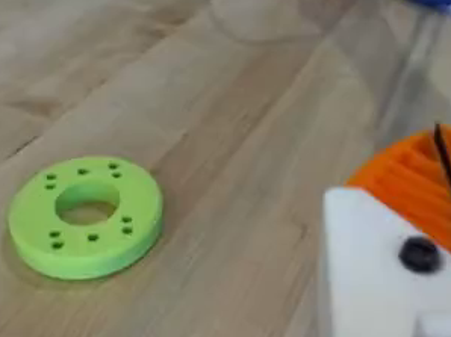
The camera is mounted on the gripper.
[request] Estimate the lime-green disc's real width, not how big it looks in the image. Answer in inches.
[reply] 3.4 inches
